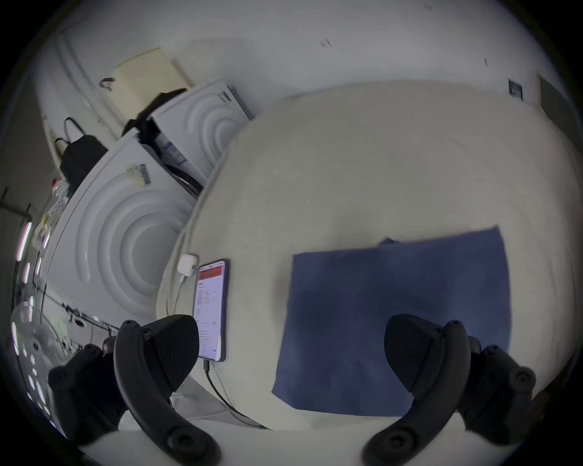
What's the camera's distance to the point at (x=293, y=227) (cm)?
27.1 cm.
Find the depth of the point at (x=294, y=91). (Unit: cm)
84.0 cm.
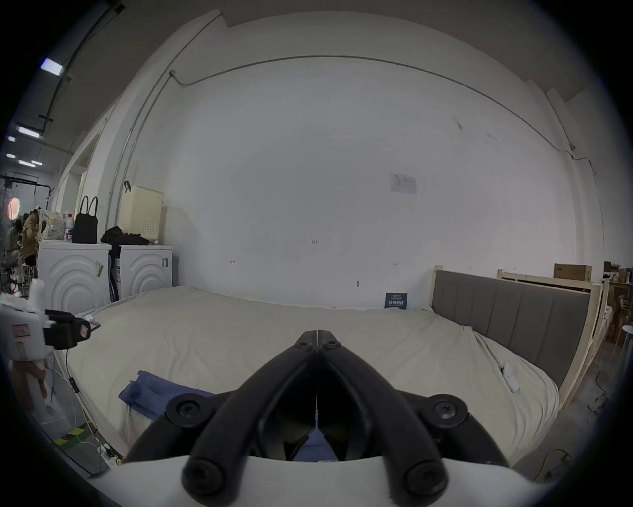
What's the camera's distance to the point at (x=437, y=133) (cm)?
124.2 cm.
Find the depth of the point at (x=403, y=110). (Unit: cm)
127.5 cm.
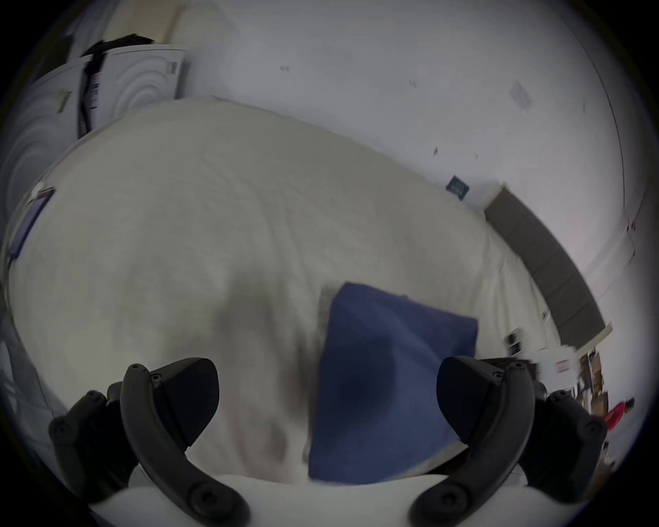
What's the camera's distance to the point at (x=450, y=155) (cm)?
95.8 cm.
Find the depth of the point at (x=396, y=134). (Unit: cm)
91.3 cm.
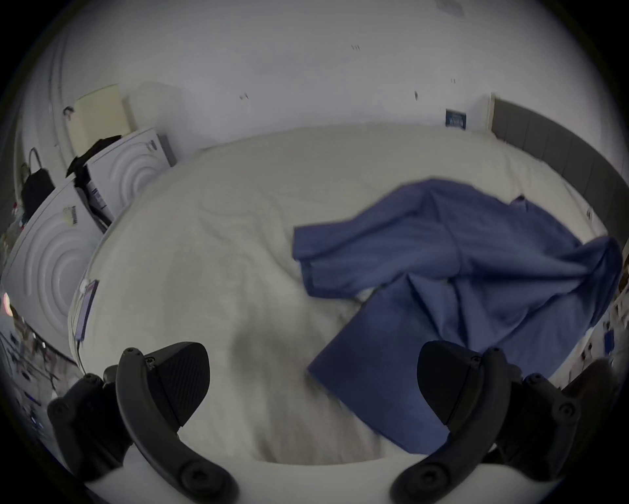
What's the camera's distance to the point at (x=339, y=116) (cm)?
86.9 cm.
Find the depth of the point at (x=285, y=126). (Unit: cm)
91.7 cm.
